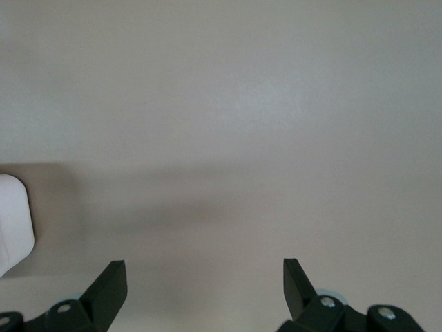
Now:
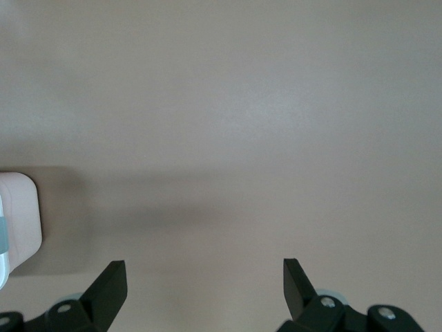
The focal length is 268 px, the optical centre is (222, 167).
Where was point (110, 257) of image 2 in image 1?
[107, 257]
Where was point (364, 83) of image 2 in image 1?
[356, 68]
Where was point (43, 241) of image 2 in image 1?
[35, 242]
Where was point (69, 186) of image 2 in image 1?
[59, 186]
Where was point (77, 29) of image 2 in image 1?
[57, 23]
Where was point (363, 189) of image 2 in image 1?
[359, 177]
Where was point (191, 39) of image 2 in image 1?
[176, 30]
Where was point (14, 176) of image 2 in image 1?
[2, 178]
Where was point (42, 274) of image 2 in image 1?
[37, 276]
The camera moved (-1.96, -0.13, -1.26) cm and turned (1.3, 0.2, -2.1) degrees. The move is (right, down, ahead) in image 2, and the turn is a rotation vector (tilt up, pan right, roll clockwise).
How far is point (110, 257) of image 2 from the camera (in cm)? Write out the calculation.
In image 1: (107, 257)
Lens distortion: small
Corrected for the turn = (107, 257) rotated by (-1.3, -0.2, 2.1) degrees = (102, 260)
Shift in x = 102 - 110 = -8 px, too small to triangulate
Depth ≈ 61.7 cm
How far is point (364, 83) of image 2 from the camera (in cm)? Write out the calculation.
In image 1: (356, 68)
Lens distortion: small
Corrected for the turn = (356, 68) rotated by (-1.3, -0.2, 2.1) degrees = (357, 80)
Shift in x = 357 - 364 = -7 px, too small to triangulate
Depth ≈ 56.4 cm
